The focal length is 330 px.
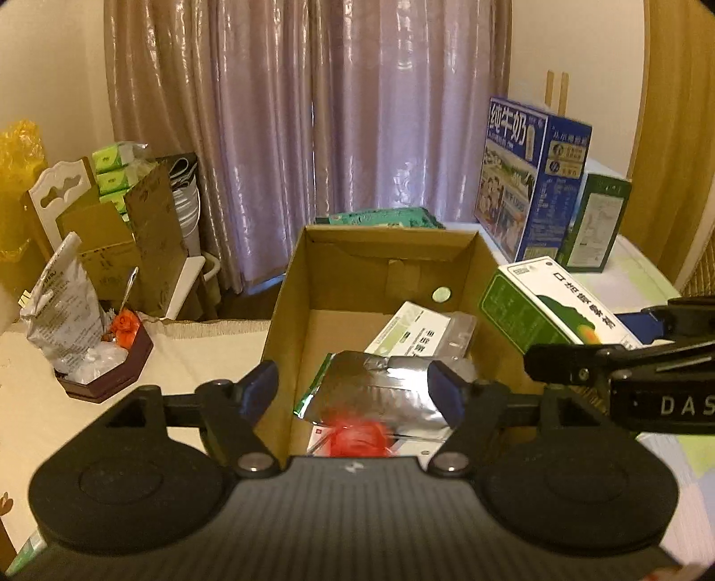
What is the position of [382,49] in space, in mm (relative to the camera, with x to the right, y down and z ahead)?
(108, -920, 1065)

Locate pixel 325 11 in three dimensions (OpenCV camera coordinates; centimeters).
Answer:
(-10.9, -101.0, 92.4)

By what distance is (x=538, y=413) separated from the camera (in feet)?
0.259

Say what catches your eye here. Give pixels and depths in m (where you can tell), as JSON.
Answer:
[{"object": "little red packet", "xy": [358, 438], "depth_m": 0.211}, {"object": "open cardboard box", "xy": [286, 313]}, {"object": "blue milk carton", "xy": [532, 188], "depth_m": 0.439}, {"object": "crinkled silver foil pouch", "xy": [384, 389], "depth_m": 0.268}, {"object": "white-green carton", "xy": [411, 331], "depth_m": 0.358}]

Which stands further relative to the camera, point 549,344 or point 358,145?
point 358,145

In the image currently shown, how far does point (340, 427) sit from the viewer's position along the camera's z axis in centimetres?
22.2

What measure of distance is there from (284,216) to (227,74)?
2.257 ft

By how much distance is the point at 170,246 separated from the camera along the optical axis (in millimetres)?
977

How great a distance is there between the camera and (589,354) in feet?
0.338

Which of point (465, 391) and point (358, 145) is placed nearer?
point (465, 391)

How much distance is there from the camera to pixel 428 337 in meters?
0.345

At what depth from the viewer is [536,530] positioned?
0.037 m

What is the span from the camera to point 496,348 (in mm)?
297

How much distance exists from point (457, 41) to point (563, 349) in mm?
1372

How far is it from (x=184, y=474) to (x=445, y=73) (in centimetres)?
142.5

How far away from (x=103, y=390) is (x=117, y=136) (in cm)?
120.8

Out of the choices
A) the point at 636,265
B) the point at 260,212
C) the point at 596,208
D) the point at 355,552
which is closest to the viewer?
the point at 355,552

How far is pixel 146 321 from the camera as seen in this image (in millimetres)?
769
